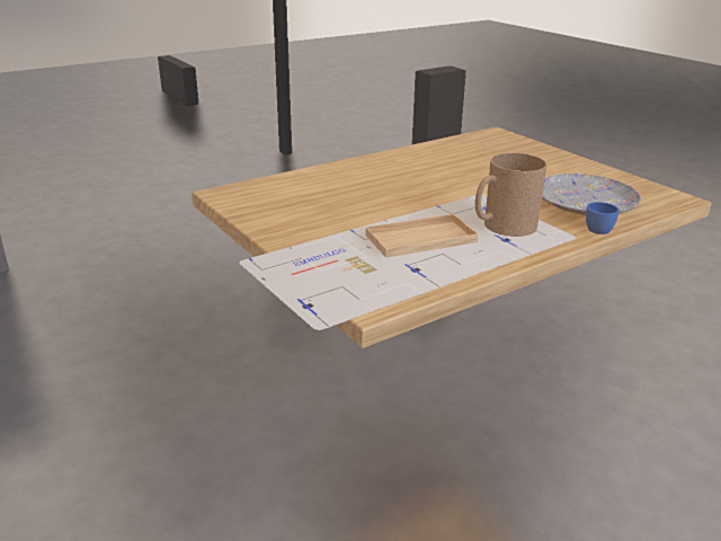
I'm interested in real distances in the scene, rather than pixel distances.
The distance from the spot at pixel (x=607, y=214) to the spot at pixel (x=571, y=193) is 18 centimetres.
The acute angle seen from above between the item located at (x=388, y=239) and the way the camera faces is 69°.
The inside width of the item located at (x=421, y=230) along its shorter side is 8 centimetres.
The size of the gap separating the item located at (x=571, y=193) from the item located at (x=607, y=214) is 1 centimetre.
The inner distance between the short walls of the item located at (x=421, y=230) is 15 centimetres.
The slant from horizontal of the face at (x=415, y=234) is 0°.
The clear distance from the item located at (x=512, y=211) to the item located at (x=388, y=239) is 2 centimetres.
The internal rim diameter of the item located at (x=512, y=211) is 8 centimetres.
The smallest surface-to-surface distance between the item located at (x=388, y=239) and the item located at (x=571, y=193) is 18 centimetres.
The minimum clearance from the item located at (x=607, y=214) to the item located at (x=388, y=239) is 19 centimetres.
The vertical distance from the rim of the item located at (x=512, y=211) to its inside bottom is 11 centimetres.
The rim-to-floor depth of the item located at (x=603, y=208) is 4 centimetres.
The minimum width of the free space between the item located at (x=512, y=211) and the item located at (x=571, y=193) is 6 centimetres.
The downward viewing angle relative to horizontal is 28°.
